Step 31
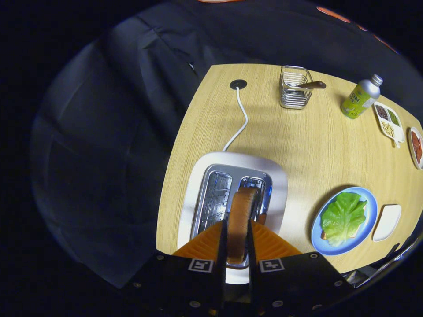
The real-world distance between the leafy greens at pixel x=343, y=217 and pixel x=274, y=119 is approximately 33.9 centimetres.
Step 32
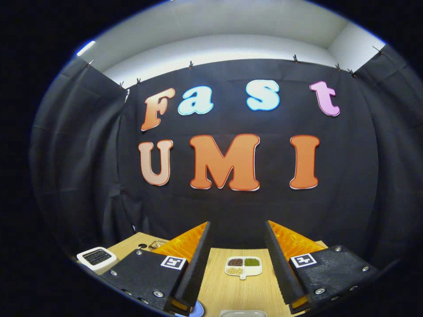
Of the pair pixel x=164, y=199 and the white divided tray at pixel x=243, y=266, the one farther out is pixel x=164, y=199.
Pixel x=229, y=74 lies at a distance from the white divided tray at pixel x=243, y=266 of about 114.5 centimetres.
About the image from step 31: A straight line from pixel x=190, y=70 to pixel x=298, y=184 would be 85.4 centimetres long.
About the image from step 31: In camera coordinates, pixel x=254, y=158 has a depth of 16.8 centimetres.
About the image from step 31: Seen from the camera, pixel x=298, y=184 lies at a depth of 28.6 centimetres.
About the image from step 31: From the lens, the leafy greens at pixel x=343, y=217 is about 19.3 centimetres away.
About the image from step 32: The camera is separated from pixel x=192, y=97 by 79.7 centimetres.
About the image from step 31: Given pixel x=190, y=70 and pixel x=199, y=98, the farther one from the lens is pixel x=190, y=70.
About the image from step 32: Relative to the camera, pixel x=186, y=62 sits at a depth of 90.0 centimetres.
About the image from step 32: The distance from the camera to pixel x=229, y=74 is 72.1 centimetres.
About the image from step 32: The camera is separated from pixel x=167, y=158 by 86.0 centimetres.
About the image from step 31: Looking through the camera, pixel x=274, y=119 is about 35.0 centimetres away.
